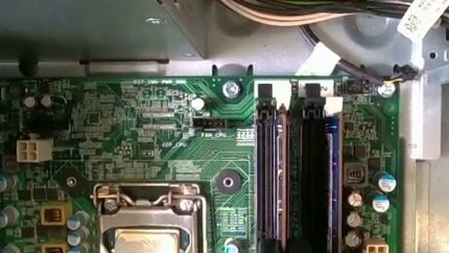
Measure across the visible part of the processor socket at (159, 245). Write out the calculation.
Physical size ≈ 5.0 cm
Opposite edges: (100, 250), (206, 242)
Size in the image = sqrt((206 - 100)^2 + (250 - 242)^2) = 106 px
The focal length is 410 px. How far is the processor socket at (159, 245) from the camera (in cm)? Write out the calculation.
Distance from the camera = focal length * physical size / size in the image = 410 * 5.0 / 106 = 19.3 cm
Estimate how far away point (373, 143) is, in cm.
19.4
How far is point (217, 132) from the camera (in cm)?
19.4
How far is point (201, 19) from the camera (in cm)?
18.7
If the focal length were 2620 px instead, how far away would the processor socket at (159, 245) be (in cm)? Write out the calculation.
Distance from the camera = focal length * physical size / size in the image = 2620 * 5.0 / 106 = 123.6 cm
